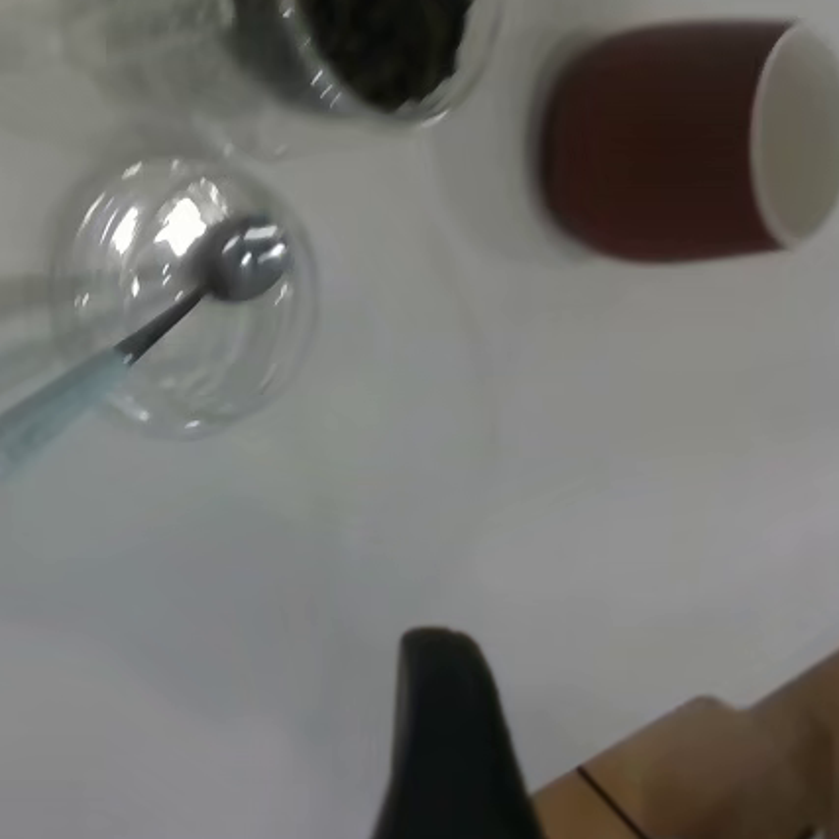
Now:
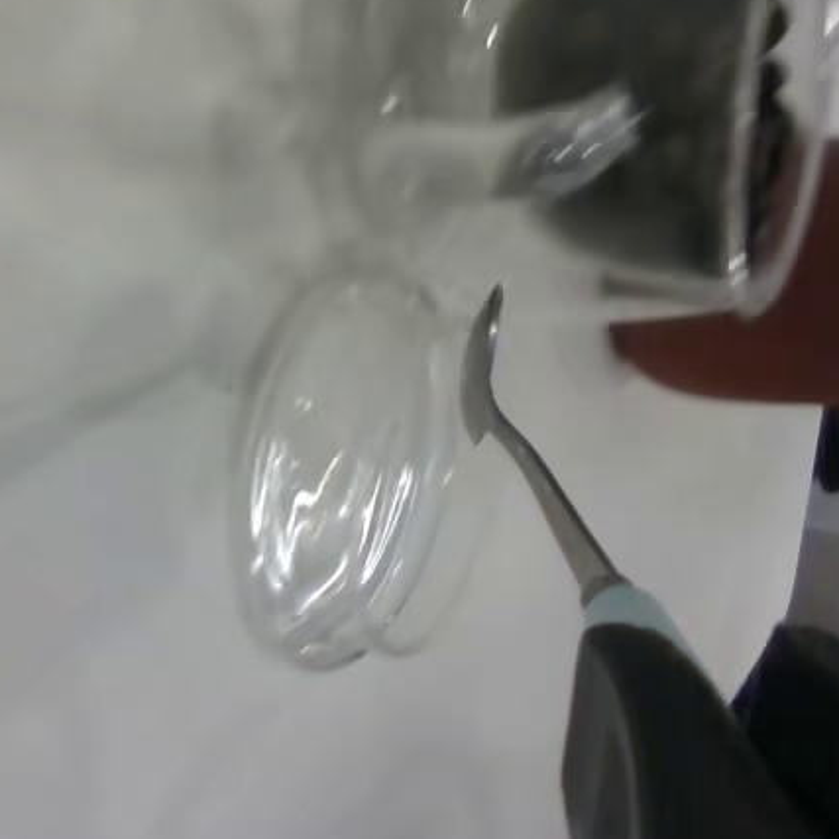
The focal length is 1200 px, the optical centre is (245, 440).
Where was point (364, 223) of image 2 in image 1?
[163, 109]
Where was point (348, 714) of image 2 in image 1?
[226, 494]
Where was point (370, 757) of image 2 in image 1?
[263, 536]
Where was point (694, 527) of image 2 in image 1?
[756, 407]
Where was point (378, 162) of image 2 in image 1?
[167, 62]
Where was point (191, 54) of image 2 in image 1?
out of view
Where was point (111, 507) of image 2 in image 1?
out of view
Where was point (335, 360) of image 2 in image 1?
[148, 211]
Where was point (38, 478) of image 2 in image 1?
out of view
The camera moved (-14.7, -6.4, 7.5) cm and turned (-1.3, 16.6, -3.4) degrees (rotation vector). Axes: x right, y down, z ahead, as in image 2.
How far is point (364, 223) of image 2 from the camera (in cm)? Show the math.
In image 1: (163, 109)
Lens distortion: small
With the camera's turn undone = (163, 109) rotated by (1.3, -16.6, 3.4) degrees = (-183, 42)
Disparity in x = -183 - 364 = -547 px
Pixels from centre = -183 - 245 = -428 px
Depth = (focal length * move right - pixels from centre * move ahead) / disparity = (1200 * (-14.7) - (-428) * 7.5) / (-547) = (-17640 - (-3210)) / (-547) = -14430 / (-547) = 26.4 cm
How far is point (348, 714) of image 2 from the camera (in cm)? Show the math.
In image 1: (226, 494)
Lens distortion: small
With the camera's turn undone = (226, 494) rotated by (1.3, -16.6, 3.4) degrees = (-136, 457)
Disparity in x = -136 - 348 = -484 px
Pixels from centre = -136 - 245 = -381 px
Depth = (focal length * move right - pixels from centre * move ahead) / disparity = (1200 * (-14.7) - (-381) * 7.5) / (-484) = (-17640 - (-2857.5)) / (-484) = -14782.5 / (-484) = 30.5 cm
